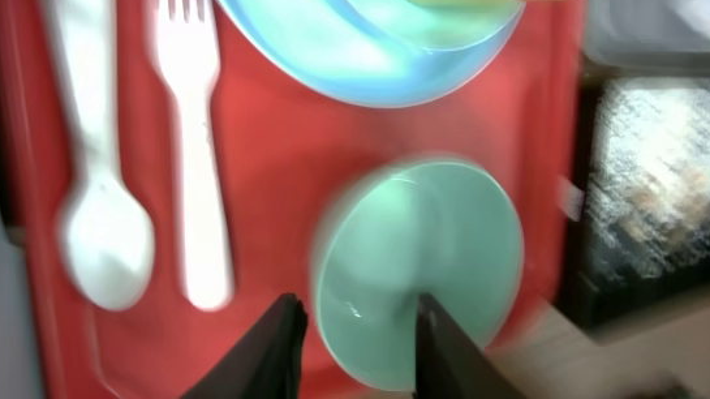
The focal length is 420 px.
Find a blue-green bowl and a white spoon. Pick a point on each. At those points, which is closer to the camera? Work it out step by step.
Blue-green bowl: at (438, 270), depth ≈ 25.4 cm
White spoon: at (93, 192), depth ≈ 18.0 cm
Comparison: 18.0 < 25.4
Answer: white spoon
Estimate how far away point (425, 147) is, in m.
0.26
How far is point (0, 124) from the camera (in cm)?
16.1
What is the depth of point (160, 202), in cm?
19.7
